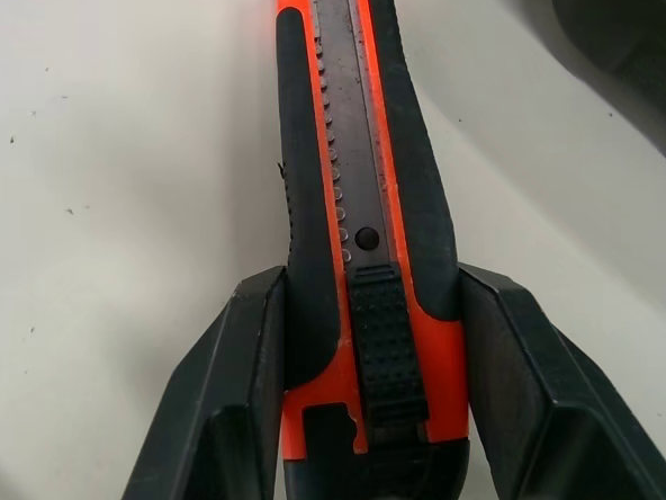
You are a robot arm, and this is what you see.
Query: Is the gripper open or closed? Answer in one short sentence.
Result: The gripper is closed on an object.
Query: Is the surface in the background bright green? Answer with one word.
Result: No
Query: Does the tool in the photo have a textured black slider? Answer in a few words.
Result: Yes, it does.
Query: I'd like the distance from the camera to the utility knife at (x=361, y=189).
Result: By my estimate, the utility knife at (x=361, y=189) is 3.7 inches from the camera.
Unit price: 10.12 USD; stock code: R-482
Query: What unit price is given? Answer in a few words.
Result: 10.12 USD
